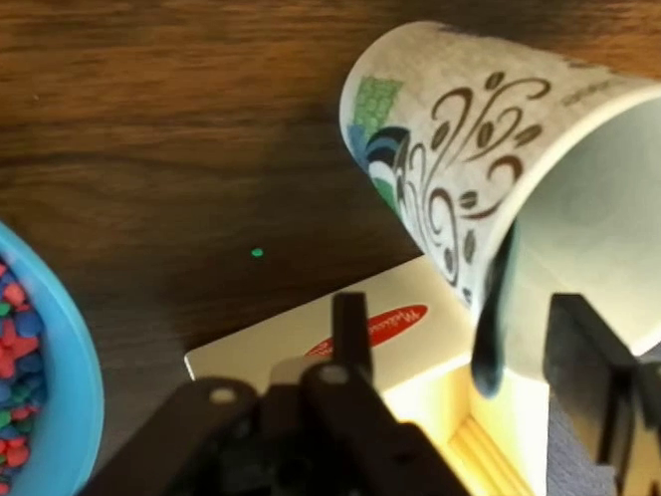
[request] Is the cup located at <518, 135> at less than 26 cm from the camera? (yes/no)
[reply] Yes.
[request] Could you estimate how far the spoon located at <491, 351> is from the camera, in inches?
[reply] 6.2 in.
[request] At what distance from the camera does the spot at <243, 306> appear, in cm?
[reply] Estimated at 29.0 cm.
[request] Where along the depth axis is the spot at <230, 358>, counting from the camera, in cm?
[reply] Roughly 28.4 cm from the viewpoint.
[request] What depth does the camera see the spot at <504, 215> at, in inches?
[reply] It's 6.6 in away.
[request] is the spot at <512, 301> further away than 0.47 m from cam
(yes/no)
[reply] No.
